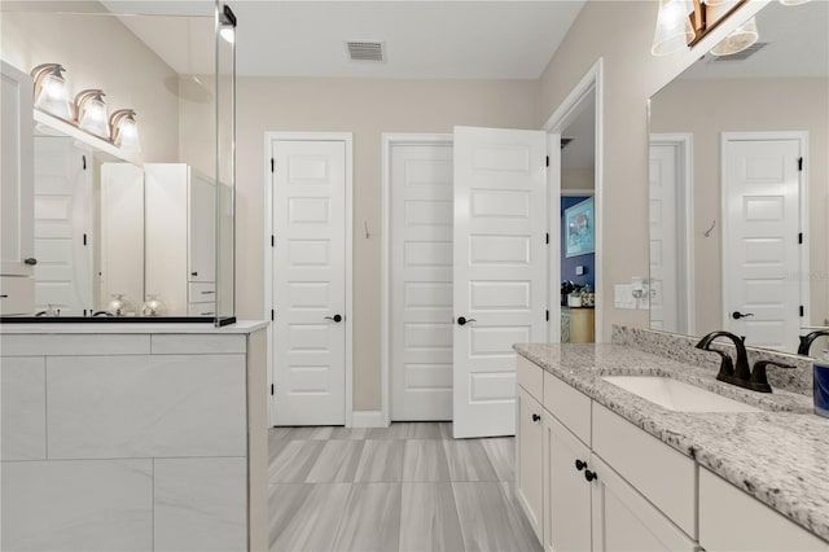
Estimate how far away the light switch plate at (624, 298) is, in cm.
197.9
